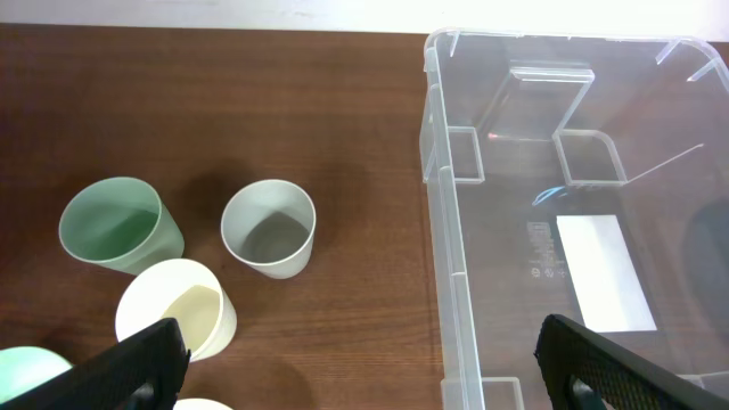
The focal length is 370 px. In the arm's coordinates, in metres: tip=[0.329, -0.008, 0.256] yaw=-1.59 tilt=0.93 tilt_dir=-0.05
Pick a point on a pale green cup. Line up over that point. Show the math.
Pale green cup: at (120, 234)
Where the gripper would land: (349, 378)
Error right in the image ≈ -0.225 m
Error up in the image ≈ 0.123 m
Image right, in the arm's axes = (cos(yaw), sin(yaw)) = (cos(-1.59), sin(-1.59)) = (-0.019, -1.000)
Image up, in the arm's axes = (-sin(yaw), cos(yaw)) = (1.000, -0.019)
Move = error right × image right + error up × image up = -0.225 × (-0.019, -1.000) + 0.123 × (1.000, -0.019) = (0.127, 0.223) m
Target = tip + move = (0.329, -0.008) + (0.127, 0.223) = (0.456, 0.215) m
Distance to move = √(0.127² + 0.223²) = 0.257 m
Lined up to begin with (within 0.02 m)? 0.257 ≥ 0.02, so no
